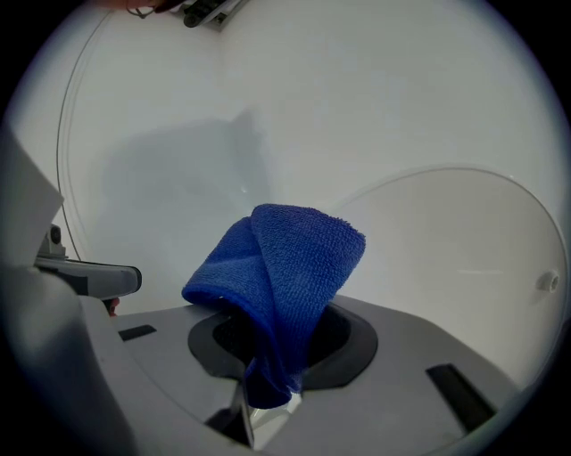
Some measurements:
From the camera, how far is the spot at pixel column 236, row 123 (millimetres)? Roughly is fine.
555 millimeters

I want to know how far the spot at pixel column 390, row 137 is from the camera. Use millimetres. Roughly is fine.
256 millimeters

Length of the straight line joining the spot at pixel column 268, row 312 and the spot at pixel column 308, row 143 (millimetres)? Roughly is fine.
462 millimeters

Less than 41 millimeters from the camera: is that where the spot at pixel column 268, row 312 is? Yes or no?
no

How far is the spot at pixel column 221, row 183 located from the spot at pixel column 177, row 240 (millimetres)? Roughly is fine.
306 millimeters

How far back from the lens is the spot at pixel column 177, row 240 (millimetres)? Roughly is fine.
407 millimeters

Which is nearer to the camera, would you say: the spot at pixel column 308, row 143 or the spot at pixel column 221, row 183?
the spot at pixel column 308, row 143

